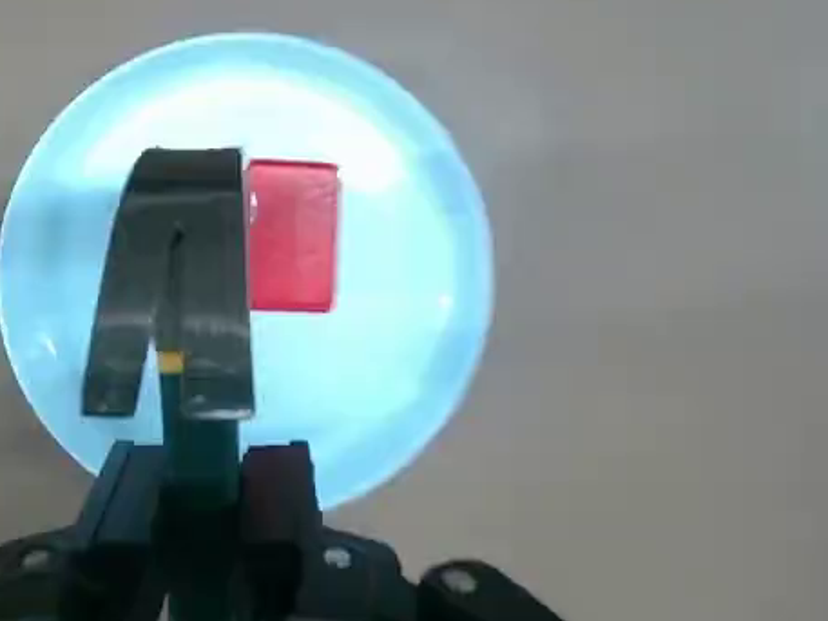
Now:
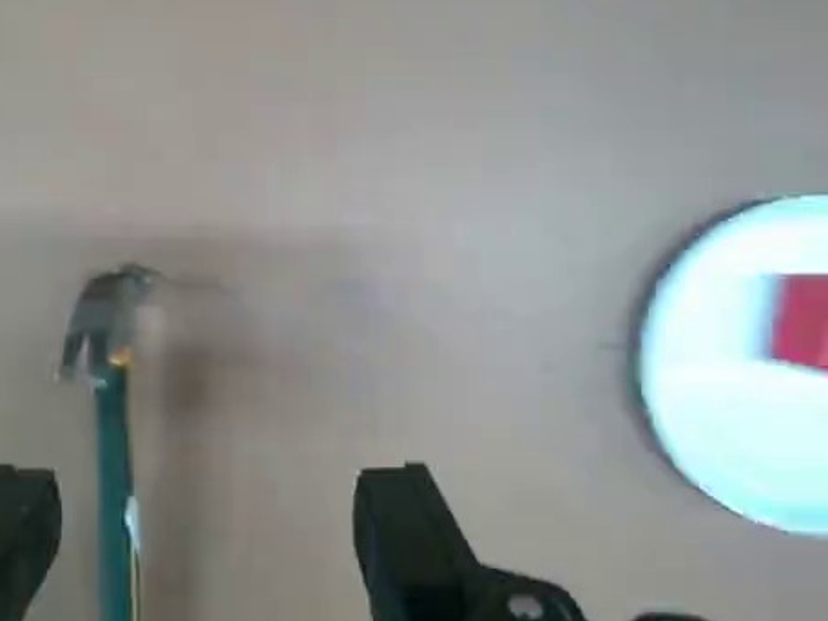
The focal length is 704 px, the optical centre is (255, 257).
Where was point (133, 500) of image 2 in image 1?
out of view
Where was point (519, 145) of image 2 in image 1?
out of view
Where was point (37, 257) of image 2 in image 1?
out of view
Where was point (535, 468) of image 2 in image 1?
out of view
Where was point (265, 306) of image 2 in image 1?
out of view
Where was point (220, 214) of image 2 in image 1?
out of view
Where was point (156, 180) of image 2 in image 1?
out of view
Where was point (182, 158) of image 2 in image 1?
out of view
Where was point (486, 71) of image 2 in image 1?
out of view
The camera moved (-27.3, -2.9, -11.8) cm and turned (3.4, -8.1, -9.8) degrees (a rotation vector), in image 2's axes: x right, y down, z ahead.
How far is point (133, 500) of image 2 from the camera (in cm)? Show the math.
Match in image 1: out of view, so can't triangulate
Estimated depth ≈ 42.6 cm
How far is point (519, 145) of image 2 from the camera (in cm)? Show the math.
Match in image 1: out of view, so can't triangulate
Estimated depth ≈ 41.0 cm
